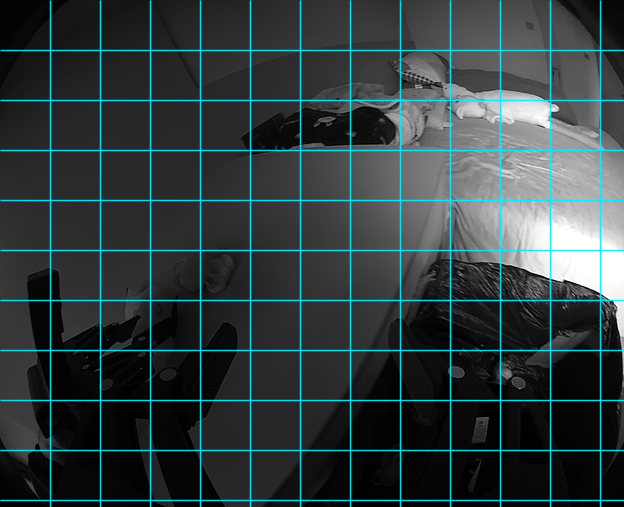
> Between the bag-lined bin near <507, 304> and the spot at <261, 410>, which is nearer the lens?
The spot at <261, 410>.
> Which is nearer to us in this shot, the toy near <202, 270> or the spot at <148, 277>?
The toy near <202, 270>.
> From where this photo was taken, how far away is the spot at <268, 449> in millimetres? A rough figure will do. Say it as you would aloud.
One hundred twenty-three millimetres.
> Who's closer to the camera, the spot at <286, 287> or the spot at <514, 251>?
The spot at <286, 287>.
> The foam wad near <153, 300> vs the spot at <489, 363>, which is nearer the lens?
The foam wad near <153, 300>.
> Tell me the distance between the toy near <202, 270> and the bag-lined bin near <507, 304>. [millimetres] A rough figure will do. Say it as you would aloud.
Three hundred seventy-one millimetres.
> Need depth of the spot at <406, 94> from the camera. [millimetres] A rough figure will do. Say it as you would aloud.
One thousand ninety-five millimetres.
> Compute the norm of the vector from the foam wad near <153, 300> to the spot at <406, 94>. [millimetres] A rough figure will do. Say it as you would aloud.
One thousand five hundred fifty millimetres.
